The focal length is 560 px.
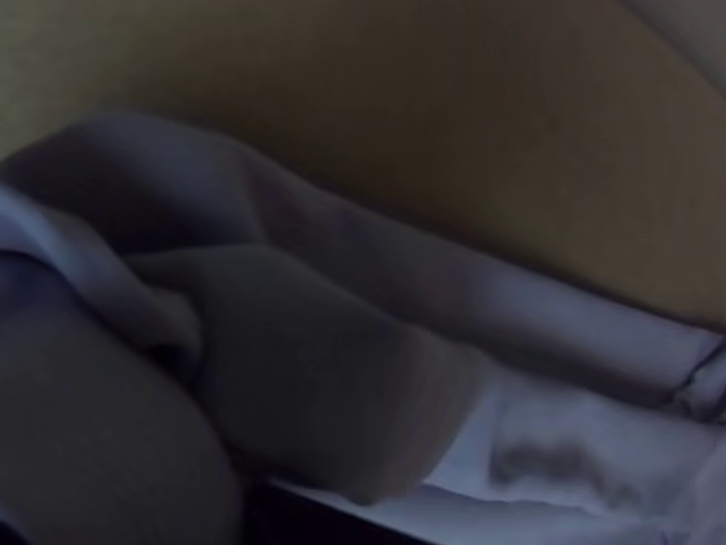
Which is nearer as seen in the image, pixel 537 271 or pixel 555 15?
pixel 537 271

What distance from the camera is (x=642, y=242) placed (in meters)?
0.294

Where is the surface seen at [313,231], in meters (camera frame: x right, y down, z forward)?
(-0.016, -0.014, 0.187)

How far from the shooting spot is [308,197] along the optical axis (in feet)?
0.609

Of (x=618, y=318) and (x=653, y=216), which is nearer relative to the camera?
(x=618, y=318)

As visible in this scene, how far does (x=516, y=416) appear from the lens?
0.685ft

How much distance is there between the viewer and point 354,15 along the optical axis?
223 mm

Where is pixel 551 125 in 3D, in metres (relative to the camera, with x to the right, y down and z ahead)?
(0.099, -0.074, 0.268)

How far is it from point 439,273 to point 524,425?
0.225 feet

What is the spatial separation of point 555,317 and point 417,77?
11.5 cm

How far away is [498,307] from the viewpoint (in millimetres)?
220

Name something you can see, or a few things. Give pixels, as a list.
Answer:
- t-shirt [13, 365]

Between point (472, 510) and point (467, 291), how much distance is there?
0.276 ft

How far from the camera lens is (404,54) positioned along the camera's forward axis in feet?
0.757

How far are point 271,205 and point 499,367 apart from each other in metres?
0.103

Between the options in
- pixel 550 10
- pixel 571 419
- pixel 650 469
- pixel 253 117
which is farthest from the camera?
pixel 550 10

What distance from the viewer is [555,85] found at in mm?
276

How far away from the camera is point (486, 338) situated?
21.7 cm
